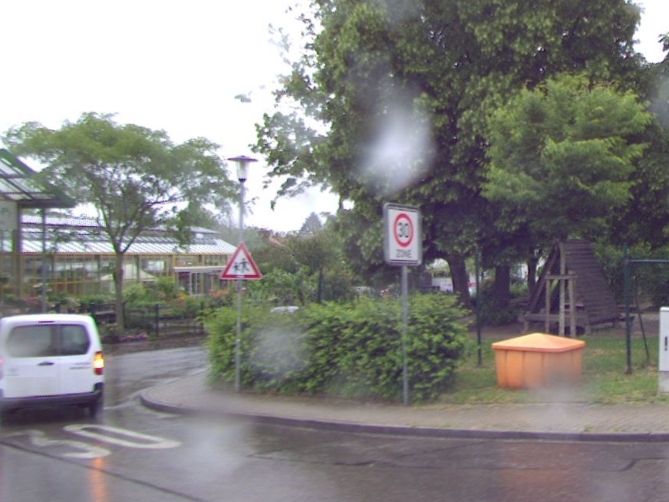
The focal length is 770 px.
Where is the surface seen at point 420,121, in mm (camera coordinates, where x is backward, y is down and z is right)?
(-18739, -3052, 2103)

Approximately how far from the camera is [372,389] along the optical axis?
1316cm

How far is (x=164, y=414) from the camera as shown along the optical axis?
14649mm

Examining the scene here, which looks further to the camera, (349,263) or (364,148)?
(349,263)

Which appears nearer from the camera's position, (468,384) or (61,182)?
(468,384)

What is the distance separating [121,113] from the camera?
32.1 m

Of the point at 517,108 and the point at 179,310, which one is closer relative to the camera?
the point at 517,108

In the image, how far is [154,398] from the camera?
1587 cm

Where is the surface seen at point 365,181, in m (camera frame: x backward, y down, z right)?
(-20.23, -1.73, 0.86)

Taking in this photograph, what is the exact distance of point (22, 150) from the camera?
2932 cm

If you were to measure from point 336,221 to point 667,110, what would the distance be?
32.9ft

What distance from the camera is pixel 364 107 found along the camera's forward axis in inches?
839

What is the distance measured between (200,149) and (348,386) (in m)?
17.2

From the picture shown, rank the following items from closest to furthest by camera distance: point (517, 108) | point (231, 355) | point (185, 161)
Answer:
1. point (517, 108)
2. point (231, 355)
3. point (185, 161)

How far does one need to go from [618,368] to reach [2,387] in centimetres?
1008

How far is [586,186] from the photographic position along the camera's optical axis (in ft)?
43.2

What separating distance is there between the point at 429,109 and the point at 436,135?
123 cm

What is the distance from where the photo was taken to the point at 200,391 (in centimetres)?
1651

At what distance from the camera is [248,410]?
13207 mm

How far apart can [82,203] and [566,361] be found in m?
29.6

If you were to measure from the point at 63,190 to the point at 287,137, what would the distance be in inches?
371

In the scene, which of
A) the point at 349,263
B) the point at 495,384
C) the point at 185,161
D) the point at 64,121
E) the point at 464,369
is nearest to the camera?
the point at 495,384

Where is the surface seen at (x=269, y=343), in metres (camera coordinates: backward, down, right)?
(-15.58, 1.76, -1.22)
